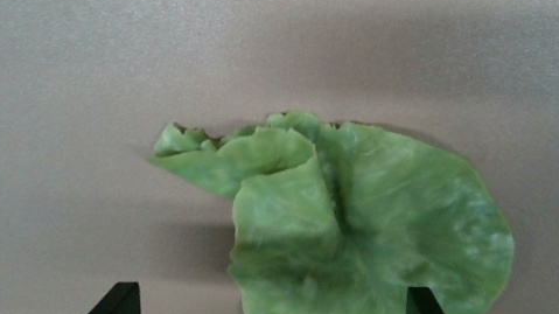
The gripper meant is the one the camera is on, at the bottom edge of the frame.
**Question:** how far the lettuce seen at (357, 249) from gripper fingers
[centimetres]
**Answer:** About 4.1 centimetres.

